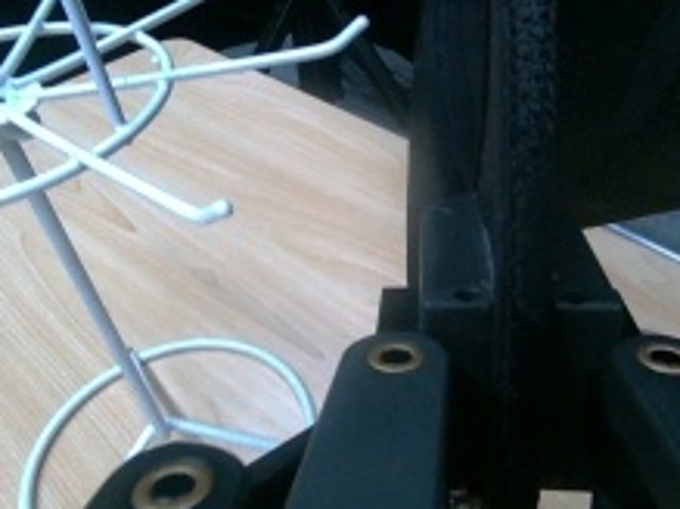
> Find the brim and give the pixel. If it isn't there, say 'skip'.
skip
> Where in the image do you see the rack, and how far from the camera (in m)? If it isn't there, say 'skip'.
(1, 116), 0.193 metres
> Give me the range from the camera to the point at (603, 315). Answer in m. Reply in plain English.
Maybe 0.077 metres.
